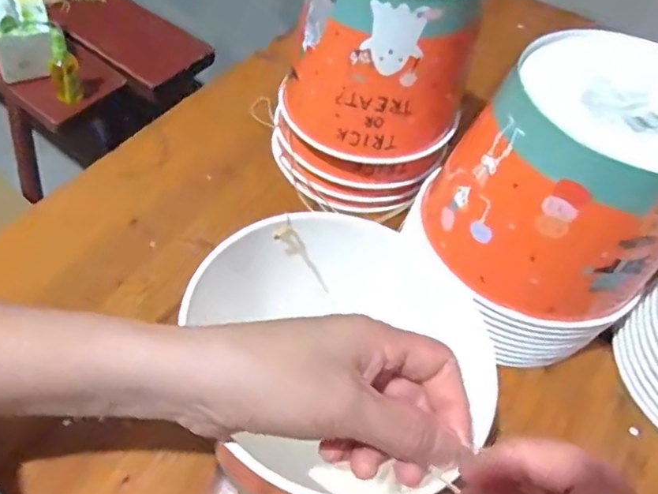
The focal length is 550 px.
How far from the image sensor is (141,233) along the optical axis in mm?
467

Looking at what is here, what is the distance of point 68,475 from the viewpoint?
35.3cm

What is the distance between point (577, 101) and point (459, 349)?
0.584 feet

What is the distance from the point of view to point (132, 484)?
35.7 cm

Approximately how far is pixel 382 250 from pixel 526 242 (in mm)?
88

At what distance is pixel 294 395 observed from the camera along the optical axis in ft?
0.707

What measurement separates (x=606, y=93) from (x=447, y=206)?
0.114m

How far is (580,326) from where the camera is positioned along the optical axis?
1.412 ft

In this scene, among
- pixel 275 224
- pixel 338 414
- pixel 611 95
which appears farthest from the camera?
pixel 611 95

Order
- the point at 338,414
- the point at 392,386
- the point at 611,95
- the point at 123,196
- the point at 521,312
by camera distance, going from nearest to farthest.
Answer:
the point at 338,414 → the point at 392,386 → the point at 611,95 → the point at 521,312 → the point at 123,196

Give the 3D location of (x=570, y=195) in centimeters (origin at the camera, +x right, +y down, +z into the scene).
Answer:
(13.3, -3.0, 34.9)

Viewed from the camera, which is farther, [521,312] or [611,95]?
[521,312]

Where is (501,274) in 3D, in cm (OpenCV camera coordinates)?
(11.2, 1.8, 40.8)

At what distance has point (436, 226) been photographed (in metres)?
0.429

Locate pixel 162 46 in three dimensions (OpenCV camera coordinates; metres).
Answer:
(-0.358, -0.428, 1.122)

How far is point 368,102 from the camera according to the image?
1.450 ft

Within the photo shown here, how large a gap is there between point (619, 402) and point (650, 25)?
504mm

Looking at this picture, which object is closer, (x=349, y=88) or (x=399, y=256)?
(x=399, y=256)

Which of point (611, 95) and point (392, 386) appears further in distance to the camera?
point (611, 95)

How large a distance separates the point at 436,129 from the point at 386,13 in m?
0.126

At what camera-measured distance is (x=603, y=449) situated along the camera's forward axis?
1.433ft

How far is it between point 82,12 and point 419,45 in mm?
905

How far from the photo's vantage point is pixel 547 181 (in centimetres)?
35.1
